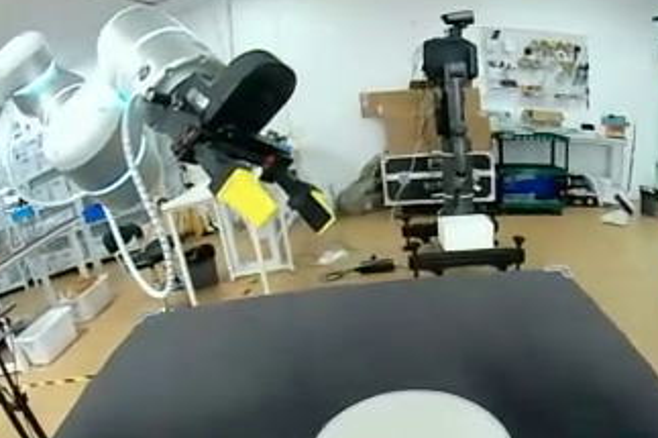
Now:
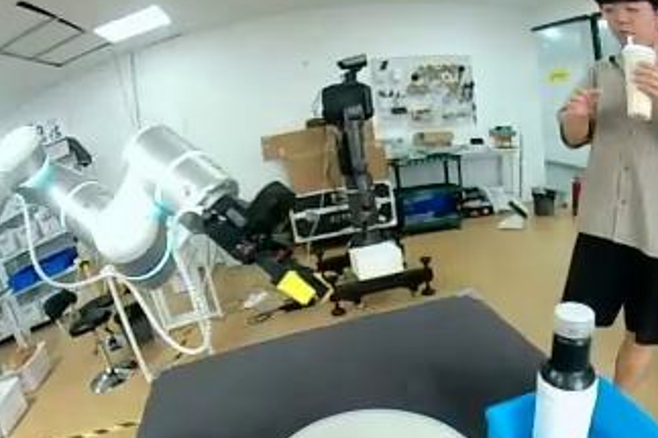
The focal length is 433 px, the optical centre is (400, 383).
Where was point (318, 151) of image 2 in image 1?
[417, 112]
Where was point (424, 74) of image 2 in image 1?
[538, 49]
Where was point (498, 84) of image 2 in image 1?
[614, 72]
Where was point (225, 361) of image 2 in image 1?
[217, 312]
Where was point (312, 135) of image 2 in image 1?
[414, 96]
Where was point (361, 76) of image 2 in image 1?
[467, 34]
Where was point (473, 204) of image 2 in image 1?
[577, 192]
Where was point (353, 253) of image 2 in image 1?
[441, 221]
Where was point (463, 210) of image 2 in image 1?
[566, 197]
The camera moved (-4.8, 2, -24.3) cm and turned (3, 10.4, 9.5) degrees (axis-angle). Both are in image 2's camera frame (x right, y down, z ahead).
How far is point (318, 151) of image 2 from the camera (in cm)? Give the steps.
Match in image 1: (417, 112)
Lens distortion: too large to triangulate
Estimated depth ≈ 358.4 cm
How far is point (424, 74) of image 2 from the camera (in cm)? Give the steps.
Match in image 1: (538, 49)
Lens distortion: too large to triangulate
Estimated depth ≈ 369.3 cm
